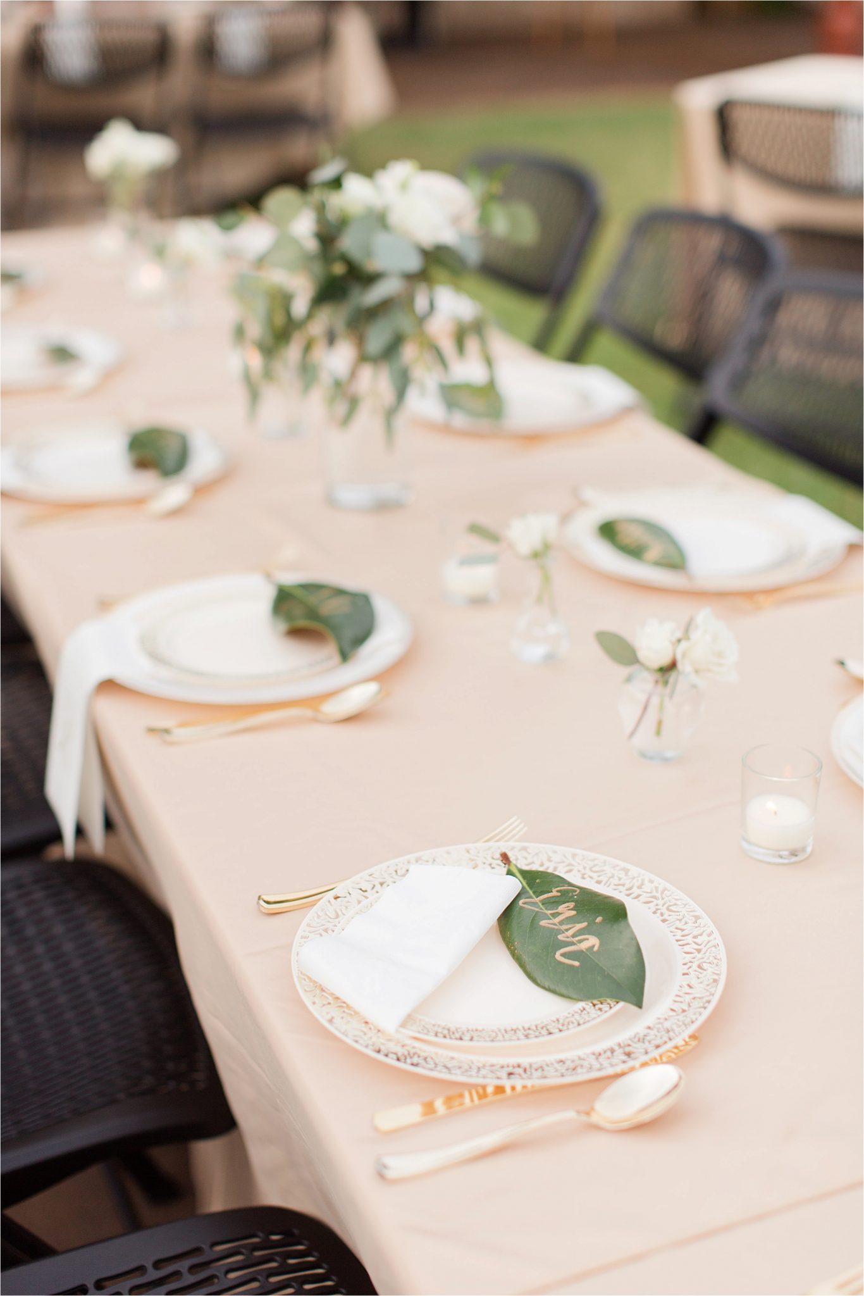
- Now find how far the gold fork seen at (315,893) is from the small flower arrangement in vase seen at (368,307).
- about 0.69 m
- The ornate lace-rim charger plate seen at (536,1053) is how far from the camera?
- about 1.17 m
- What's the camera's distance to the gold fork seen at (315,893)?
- about 1.32 m
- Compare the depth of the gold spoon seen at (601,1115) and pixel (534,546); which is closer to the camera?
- the gold spoon seen at (601,1115)
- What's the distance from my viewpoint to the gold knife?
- about 1.15 m
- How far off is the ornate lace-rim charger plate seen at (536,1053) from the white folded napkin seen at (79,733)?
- about 0.59 m
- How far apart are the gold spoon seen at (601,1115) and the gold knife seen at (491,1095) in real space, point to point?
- about 0.06 m
